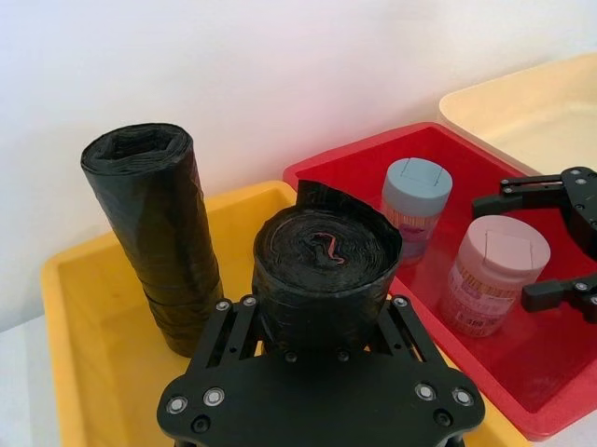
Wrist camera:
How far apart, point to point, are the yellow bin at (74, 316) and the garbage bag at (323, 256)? 186 mm
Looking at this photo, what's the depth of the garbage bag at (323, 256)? 122 mm
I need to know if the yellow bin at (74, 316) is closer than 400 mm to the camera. yes
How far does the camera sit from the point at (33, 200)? 228 mm
